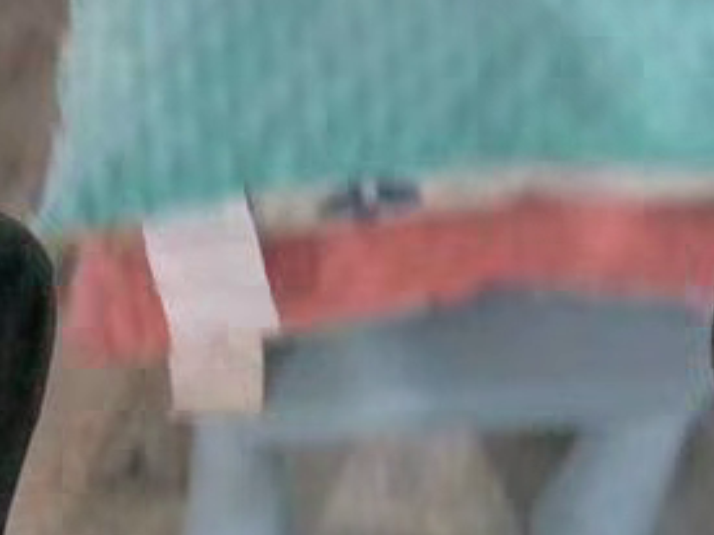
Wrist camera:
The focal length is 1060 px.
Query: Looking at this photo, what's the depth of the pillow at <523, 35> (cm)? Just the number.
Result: 47.6
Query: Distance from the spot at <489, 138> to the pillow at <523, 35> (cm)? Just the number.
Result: 5.1
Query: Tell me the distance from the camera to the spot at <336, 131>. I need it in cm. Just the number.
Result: 46.3
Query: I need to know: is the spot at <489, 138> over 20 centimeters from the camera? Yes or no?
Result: yes
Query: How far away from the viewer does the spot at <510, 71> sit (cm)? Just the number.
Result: 47.3
